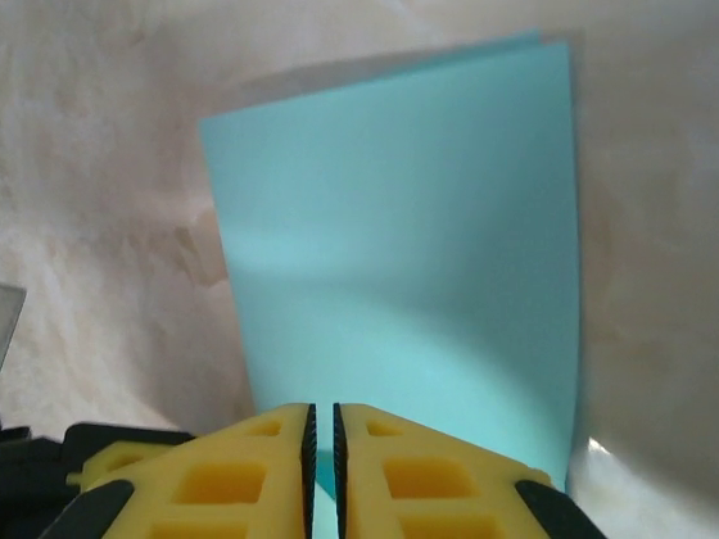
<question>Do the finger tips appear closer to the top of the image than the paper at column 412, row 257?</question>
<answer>No.</answer>
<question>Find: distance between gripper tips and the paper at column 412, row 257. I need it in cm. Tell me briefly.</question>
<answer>My estimate: 4.0 centimeters.</answer>
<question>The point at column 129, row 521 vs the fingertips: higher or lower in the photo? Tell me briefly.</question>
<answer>The point at column 129, row 521 is lower in the photo.</answer>
